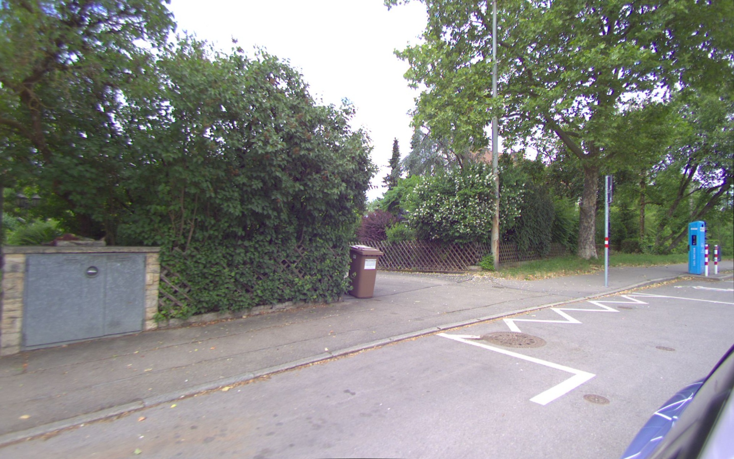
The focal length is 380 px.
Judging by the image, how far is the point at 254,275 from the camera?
21.2ft

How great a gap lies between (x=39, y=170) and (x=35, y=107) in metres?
0.76

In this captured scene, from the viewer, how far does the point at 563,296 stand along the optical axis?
863 cm

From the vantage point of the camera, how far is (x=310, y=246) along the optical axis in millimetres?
7066

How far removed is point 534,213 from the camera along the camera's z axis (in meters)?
14.5

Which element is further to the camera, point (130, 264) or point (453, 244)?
point (453, 244)

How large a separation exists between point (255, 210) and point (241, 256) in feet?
2.44

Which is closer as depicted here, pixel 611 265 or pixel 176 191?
pixel 176 191

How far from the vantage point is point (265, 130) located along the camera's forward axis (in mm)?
5487

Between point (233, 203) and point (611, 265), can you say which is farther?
point (611, 265)

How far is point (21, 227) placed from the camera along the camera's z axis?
891 cm

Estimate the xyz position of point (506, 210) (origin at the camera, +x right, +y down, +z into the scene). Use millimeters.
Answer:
(4781, -452, 12544)

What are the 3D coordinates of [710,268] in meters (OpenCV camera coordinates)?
(13.13, 1.58, 14.31)

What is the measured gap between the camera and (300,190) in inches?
256

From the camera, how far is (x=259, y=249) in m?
6.29

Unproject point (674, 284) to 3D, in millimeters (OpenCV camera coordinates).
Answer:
(8888, 1621, 10801)

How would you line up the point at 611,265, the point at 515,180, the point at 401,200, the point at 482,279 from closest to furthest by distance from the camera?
the point at 482,279
the point at 515,180
the point at 611,265
the point at 401,200

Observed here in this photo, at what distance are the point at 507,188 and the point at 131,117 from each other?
34.0 ft

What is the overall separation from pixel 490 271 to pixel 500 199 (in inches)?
89.2

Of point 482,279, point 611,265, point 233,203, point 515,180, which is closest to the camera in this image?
point 233,203

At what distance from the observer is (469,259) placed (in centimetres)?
1299

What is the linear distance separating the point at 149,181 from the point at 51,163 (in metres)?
1.13

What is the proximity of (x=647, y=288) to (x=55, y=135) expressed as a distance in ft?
43.6
